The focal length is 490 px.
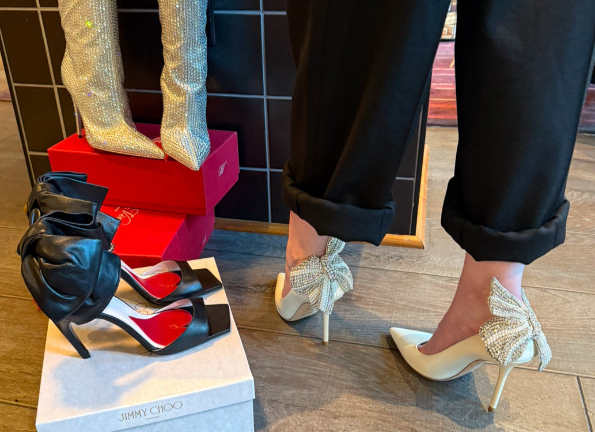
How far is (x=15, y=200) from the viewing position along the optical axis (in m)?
1.14

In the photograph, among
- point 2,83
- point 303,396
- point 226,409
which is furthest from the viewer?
point 2,83

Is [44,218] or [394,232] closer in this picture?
[44,218]

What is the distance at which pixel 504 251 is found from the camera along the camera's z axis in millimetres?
495

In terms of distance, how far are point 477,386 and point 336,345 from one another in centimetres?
20

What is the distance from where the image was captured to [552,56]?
1.42ft

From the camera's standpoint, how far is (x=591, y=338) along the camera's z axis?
75 cm

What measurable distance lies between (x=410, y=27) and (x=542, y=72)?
0.13 metres

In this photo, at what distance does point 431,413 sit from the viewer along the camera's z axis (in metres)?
0.63

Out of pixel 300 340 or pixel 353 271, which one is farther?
pixel 353 271

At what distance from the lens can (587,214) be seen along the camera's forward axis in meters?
1.11

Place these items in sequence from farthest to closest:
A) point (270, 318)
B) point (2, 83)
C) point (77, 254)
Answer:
point (2, 83)
point (270, 318)
point (77, 254)

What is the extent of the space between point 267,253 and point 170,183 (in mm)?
247

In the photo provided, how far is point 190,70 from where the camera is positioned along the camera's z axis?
78 cm

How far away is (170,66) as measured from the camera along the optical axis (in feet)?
2.55

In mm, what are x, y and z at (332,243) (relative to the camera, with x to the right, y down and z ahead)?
(49, 38, 683)

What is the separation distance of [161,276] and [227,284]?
0.69ft

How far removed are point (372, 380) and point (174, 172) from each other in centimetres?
45

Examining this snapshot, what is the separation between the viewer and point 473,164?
500mm

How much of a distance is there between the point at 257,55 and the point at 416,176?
1.25 ft

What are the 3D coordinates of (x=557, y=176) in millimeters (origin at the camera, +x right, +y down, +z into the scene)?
(251, -38, 473)

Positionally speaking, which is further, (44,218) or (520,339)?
(520,339)

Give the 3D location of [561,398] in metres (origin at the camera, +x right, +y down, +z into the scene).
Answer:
(0.35, 0.24, 0.65)
